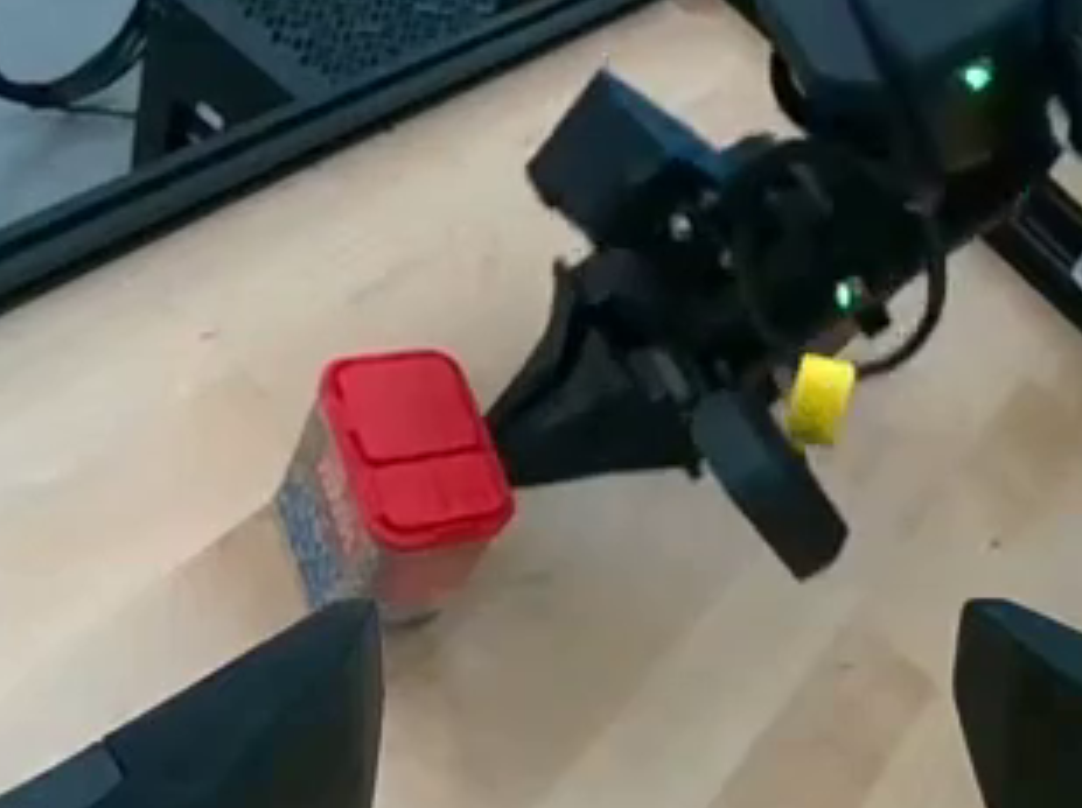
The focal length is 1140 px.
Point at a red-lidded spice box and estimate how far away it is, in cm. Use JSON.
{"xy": [393, 498], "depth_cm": 31.9}
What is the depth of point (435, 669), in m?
0.397
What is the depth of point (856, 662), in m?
0.472
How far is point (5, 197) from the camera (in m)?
1.399
